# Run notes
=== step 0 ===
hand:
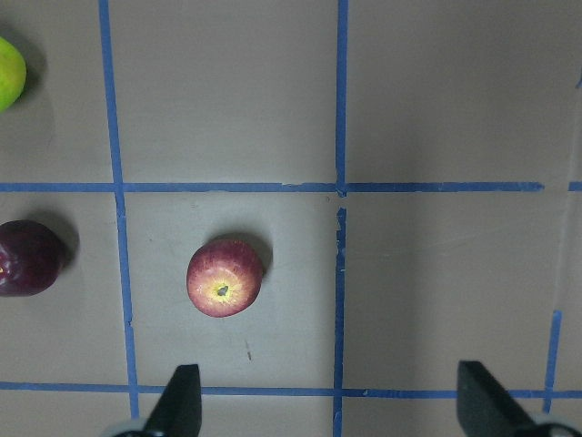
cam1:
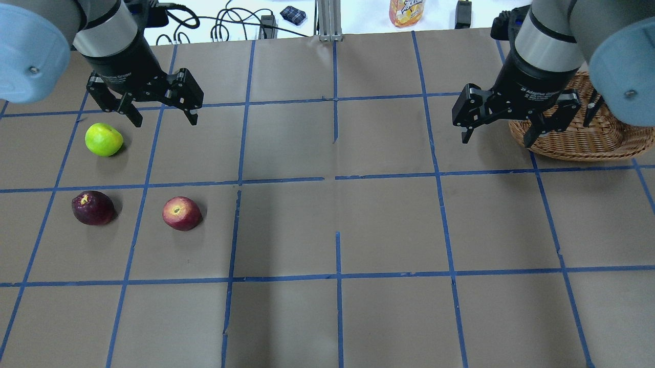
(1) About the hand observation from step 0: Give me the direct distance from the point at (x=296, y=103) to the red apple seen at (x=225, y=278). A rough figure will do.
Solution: 188 mm
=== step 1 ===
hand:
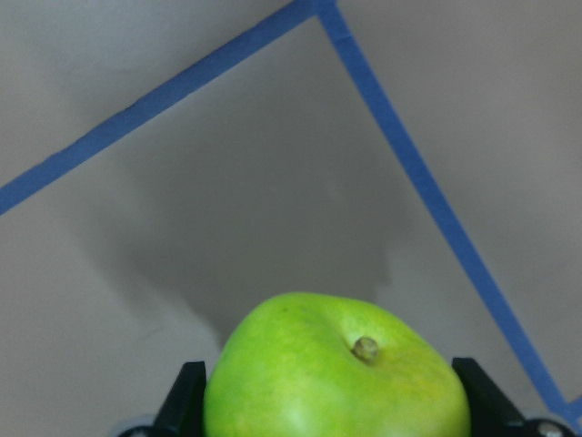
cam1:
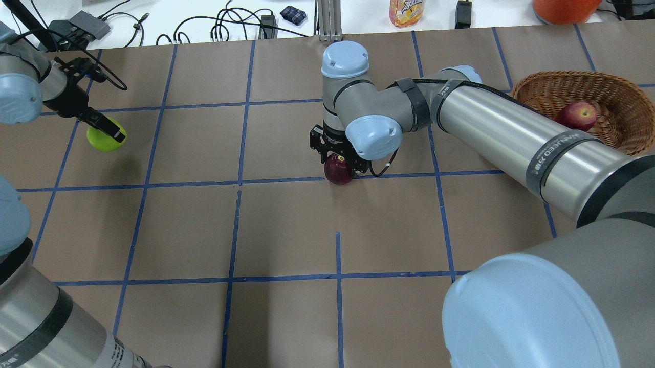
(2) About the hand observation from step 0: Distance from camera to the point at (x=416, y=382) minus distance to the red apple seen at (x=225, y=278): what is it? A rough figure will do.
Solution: 83 mm
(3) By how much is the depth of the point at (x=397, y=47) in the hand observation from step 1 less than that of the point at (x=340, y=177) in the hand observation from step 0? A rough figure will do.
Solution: 253 mm
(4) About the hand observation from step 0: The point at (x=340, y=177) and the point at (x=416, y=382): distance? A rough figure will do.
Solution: 251 mm
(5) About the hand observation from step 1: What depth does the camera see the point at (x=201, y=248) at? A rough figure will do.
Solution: 188 mm
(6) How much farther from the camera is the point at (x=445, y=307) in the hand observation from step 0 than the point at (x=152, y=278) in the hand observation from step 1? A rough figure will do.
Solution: 277 mm
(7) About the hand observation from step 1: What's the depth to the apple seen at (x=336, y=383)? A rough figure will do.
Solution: 129 mm
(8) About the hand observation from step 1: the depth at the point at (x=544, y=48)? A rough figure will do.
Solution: 194 mm
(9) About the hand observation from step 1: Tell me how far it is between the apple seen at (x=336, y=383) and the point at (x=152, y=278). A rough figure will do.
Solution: 98 mm
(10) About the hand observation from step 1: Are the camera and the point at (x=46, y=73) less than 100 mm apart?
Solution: No
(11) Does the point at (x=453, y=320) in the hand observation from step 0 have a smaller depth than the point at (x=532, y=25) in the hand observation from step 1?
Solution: No
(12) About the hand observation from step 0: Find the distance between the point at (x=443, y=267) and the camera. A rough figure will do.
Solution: 456 mm
